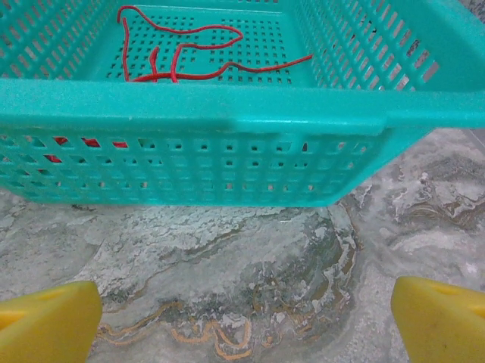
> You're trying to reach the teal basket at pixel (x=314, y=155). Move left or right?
For the teal basket at pixel (x=314, y=155), it's right.
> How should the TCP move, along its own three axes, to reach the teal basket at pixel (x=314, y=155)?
Move the gripper 28 millimeters right, 30 millimeters up and 44 millimeters forward.
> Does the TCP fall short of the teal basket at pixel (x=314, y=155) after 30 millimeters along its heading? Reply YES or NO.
YES
